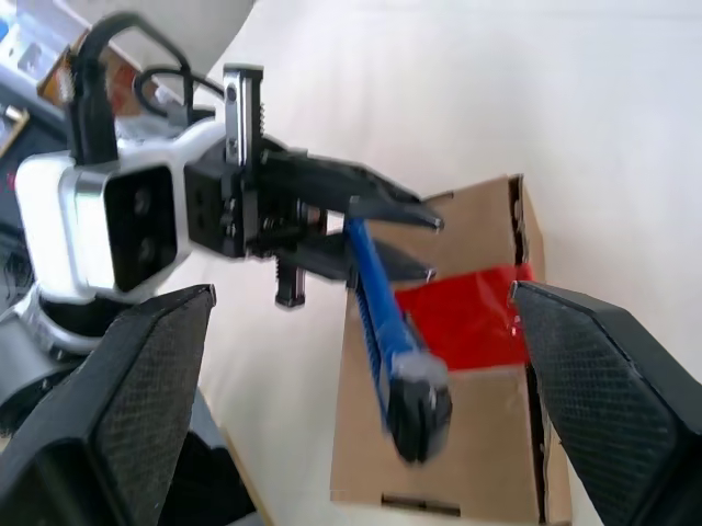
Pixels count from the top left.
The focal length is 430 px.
Question: Now find how far the point at (146, 223) is from the point at (572, 368). I need it in m. Tell me briefly.
Answer: Somewhere around 0.139 m.

Question: depth from camera for the point at (572, 368)
I need it in m. Tell me briefly.
Answer: That's 0.077 m.

Question: Okay, the point at (592, 389) versus the point at (146, 223): which one's closer to the camera? Tell me briefly.
Answer: The point at (592, 389) is closer to the camera.

Question: In the actual world, the point at (592, 389) is how far from the point at (169, 207) in m? Tell me briefly.
Answer: About 0.152 m, straight-line.

Question: What's the as-the-crow-flies distance from the point at (184, 430) to the point at (148, 501) in m? Tell me briefly.
Answer: It's about 0.016 m.

Question: Is the point at (184, 430) farther from the camera than the point at (640, 461), or is it the other way around? Tell me briefly.
Answer: That's the point at (184, 430).

Question: what depth is the point at (169, 207) at
I need it in m. Tell me briefly.
Answer: Around 0.167 m.

